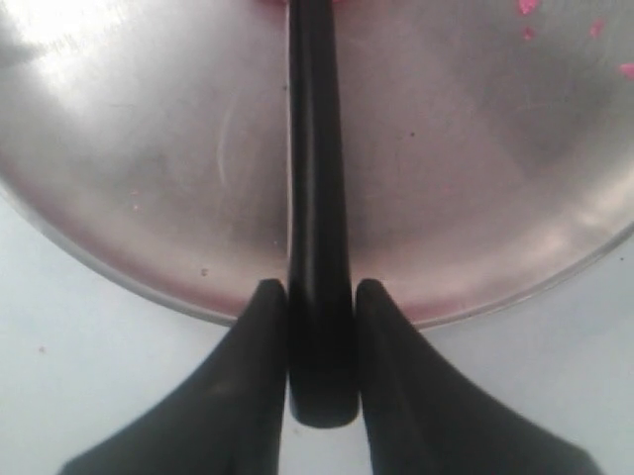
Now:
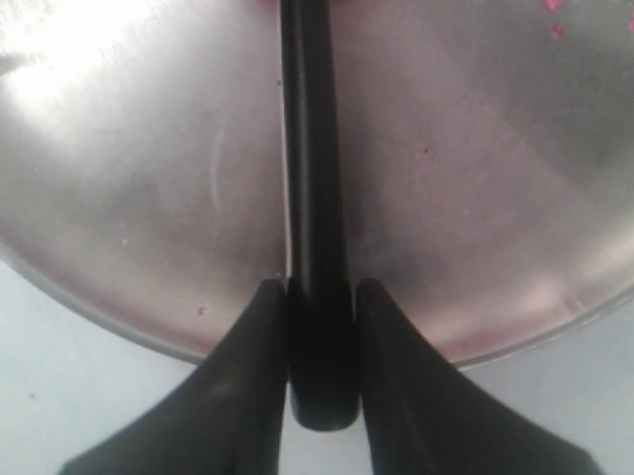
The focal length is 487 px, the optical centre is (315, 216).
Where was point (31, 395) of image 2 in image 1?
[41, 346]
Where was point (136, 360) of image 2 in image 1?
[142, 315]
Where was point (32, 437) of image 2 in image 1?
[40, 386]
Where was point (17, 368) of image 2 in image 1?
[29, 321]
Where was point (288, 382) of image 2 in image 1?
on the gripper
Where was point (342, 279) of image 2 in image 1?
moved
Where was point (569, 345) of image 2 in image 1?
[530, 309]
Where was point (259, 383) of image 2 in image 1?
on the gripper
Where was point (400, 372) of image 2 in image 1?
on the gripper
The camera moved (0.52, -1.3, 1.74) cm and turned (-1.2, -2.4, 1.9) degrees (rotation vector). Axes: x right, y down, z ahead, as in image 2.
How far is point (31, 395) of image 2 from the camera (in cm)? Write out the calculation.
Match in image 1: (41, 346)
Lens distortion: small
With the camera's turn undone = (41, 346) rotated by (1.2, 2.4, -1.9) degrees = (73, 341)
Parallax in y = 341 - 395 = -54 px
Pixels from centre = 341 - 216 = 125 px
Depth = (focal length * move down - pixels from centre * move ahead) / parallax = (487 * (-1.3) - 125 * 1.74) / (-54) = (-633.1 - 217.5) / (-54) = -850.6 / (-54) = 15.8 cm
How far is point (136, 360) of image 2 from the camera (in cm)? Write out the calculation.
Match in image 1: (142, 315)
Lens distortion: small
With the camera's turn undone = (142, 315) rotated by (1.2, 2.4, -1.9) degrees = (168, 308)
Parallax in y = 308 - 360 = -52 px
Pixels from centre = 308 - 216 = 92 px
Depth = (focal length * move down - pixels from centre * move ahead) / parallax = (487 * (-1.3) - 92 * 1.74) / (-52) = (-633.1 - 160.08) / (-52) = -793.18 / (-52) = 15.3 cm
